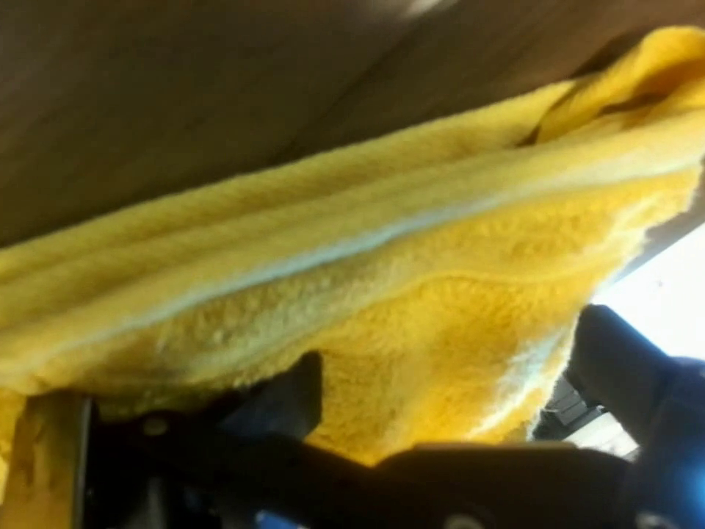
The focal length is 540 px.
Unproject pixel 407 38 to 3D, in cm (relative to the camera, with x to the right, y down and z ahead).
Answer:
(1.0, -4.0, 9.6)

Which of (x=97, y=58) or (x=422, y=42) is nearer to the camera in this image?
(x=97, y=58)

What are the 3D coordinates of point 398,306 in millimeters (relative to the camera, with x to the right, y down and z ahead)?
(11, 10, 128)

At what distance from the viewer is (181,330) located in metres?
0.10

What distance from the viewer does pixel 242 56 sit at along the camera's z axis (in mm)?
86

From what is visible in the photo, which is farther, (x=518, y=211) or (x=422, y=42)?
(x=518, y=211)

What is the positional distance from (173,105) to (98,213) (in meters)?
0.03

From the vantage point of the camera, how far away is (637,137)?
120mm

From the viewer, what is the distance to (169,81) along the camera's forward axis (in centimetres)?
8.3

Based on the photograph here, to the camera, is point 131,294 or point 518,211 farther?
point 518,211

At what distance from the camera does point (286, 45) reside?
0.09 meters

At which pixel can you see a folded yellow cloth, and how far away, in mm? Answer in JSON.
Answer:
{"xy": [461, 293], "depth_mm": 131}

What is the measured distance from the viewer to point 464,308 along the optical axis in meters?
0.13

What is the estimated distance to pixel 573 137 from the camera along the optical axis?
0.392 feet

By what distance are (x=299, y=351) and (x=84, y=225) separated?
0.174 feet

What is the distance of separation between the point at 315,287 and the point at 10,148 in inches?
2.33

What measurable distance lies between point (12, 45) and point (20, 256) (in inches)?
1.46

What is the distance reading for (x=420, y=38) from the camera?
9.7 centimetres
